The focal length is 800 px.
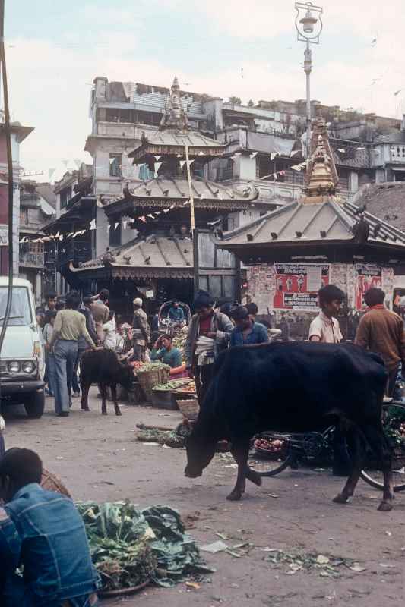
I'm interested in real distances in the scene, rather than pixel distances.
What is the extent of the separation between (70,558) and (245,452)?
4.19m

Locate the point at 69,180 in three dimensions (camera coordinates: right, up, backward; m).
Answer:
(-8.99, 8.34, -54.12)

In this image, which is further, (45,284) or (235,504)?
(45,284)

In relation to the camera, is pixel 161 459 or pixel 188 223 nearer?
pixel 161 459

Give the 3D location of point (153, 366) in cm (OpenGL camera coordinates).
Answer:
(-95, -122, -1565)

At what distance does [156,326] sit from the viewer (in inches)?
1017

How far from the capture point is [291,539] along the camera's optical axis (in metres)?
6.49

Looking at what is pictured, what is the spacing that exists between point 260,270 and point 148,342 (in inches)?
237

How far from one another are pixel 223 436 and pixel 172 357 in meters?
9.06

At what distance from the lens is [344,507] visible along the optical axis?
298 inches

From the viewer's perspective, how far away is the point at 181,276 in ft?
93.3

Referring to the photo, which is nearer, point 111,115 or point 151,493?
point 151,493

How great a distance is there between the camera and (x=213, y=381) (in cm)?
809

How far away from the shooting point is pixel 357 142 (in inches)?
2082

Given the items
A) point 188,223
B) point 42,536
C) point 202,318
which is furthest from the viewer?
point 188,223

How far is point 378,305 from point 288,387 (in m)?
1.88

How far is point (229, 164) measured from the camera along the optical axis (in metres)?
48.7

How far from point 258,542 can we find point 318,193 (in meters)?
11.6

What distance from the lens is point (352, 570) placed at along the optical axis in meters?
5.72

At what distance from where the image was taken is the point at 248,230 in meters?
17.1

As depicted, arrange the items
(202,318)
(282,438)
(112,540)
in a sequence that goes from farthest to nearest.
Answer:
(202,318)
(282,438)
(112,540)

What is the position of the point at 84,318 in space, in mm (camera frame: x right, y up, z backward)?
(-2077, -261, -14125)

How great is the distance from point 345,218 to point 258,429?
8654 mm
